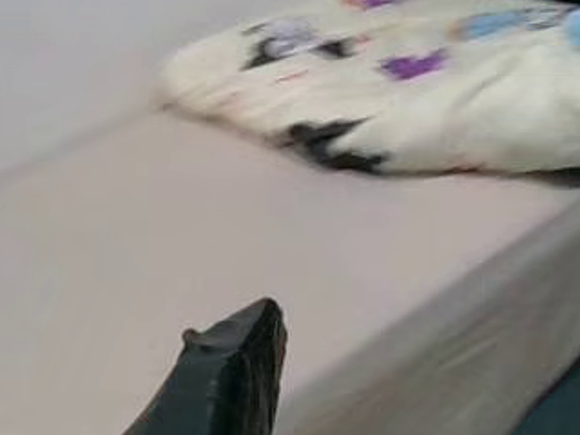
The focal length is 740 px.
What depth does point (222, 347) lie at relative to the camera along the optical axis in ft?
0.29

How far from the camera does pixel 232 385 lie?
81 mm

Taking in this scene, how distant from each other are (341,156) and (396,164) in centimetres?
7.4

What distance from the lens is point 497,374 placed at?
763 mm

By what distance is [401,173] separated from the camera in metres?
0.91

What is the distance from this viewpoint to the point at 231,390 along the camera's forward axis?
80 millimetres

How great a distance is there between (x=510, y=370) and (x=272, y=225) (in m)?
0.32

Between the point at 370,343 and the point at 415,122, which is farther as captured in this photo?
the point at 415,122

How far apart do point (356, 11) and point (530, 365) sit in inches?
32.59

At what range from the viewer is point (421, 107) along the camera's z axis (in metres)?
0.90

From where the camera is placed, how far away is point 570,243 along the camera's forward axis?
0.78 metres

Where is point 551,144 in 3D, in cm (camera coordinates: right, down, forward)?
(28.7, -8.1, 78.9)

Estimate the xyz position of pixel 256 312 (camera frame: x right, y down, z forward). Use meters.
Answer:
(-0.004, 0.013, 0.099)

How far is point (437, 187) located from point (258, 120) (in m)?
0.36

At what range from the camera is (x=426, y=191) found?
85.7 cm

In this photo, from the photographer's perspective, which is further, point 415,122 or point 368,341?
point 415,122

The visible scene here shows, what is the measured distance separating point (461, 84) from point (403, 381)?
0.38m

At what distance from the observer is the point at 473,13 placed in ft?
4.13

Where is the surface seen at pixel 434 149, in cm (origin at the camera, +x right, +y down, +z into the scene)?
(17.1, -8.1, 86.9)
